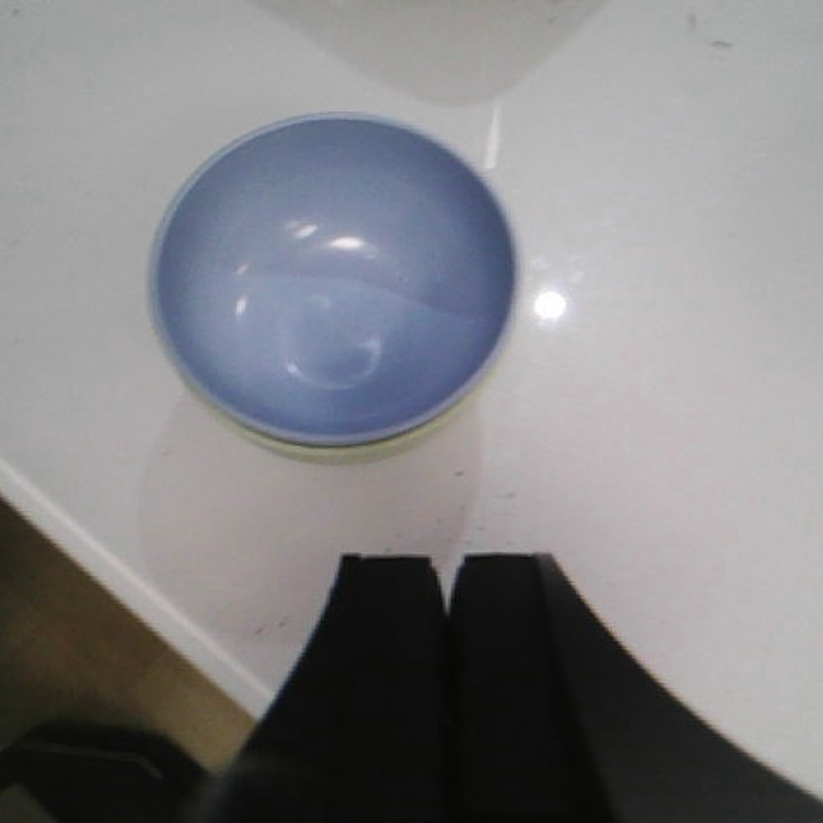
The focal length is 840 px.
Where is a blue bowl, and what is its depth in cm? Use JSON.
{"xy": [331, 264], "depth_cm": 36.7}
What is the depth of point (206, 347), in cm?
32.4
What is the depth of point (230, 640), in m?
0.321
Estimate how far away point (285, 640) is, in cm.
32.1
